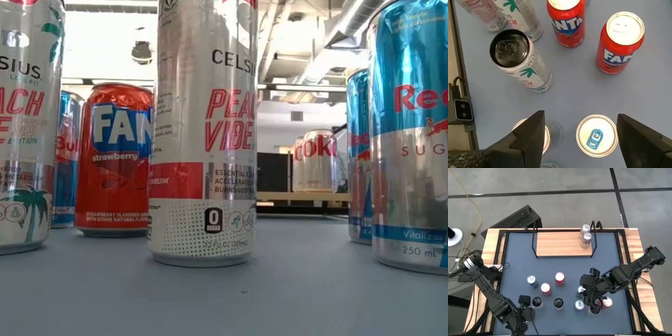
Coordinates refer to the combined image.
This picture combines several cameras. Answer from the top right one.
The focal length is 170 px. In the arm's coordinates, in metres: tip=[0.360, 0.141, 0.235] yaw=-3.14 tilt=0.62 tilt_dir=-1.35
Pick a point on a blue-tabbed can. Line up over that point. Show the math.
Blue-tabbed can: at (596, 134)
Going straight down, the gripper lands at: (587, 127)
Error right in the image: about 0.010 m
Error up in the image: about -0.009 m
Image right, in the arm's axes = (cos(yaw), sin(yaw)) = (cos(-3.14), sin(-3.14)) = (-1.000, -0.002)
Image up, in the arm's axes = (-sin(yaw), cos(yaw)) = (0.002, -1.000)
Move = error right * image right + error up * image up = 0.010 * (-1.000, -0.002) + (-0.009) * (0.002, -1.000) = (-0.010, 0.009) m
Goal = tip + move = (0.360, 0.141) + (-0.010, 0.009) = (0.350, 0.150) m
Distance to move = sqrt((-0.010)^2 + 0.009^2) = 0.013 m
Lined up before the move (within 0.02 m)? 0.013 < 0.02, so yes
